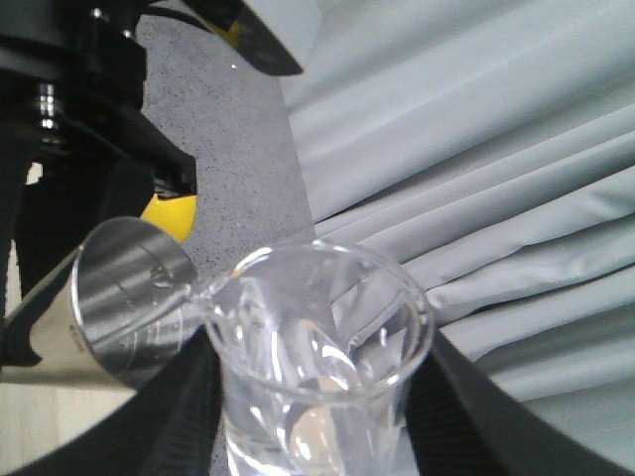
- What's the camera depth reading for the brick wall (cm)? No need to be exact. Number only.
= Can't see any brick wall.
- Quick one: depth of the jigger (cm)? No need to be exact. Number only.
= 13
